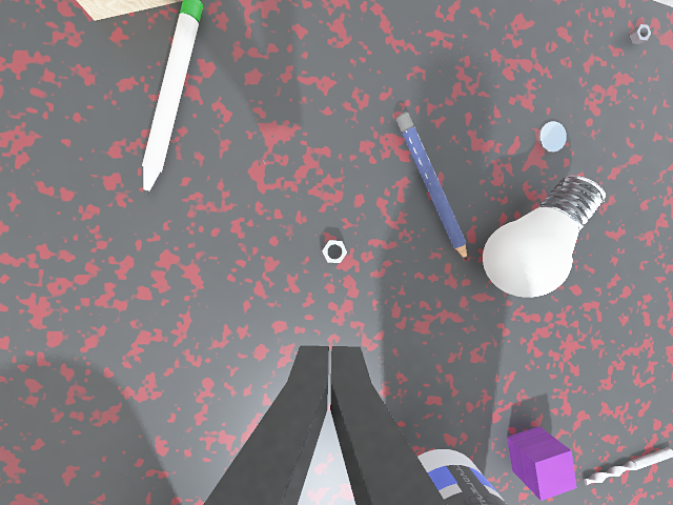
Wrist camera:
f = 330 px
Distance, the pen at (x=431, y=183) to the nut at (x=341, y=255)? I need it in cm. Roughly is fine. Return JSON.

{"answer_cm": 7}

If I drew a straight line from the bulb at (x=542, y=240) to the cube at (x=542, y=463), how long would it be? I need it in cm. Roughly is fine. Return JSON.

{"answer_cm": 14}

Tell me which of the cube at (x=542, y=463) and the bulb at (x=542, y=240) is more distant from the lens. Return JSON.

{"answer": "cube"}

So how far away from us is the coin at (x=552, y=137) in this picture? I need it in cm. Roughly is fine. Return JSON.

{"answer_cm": 21}

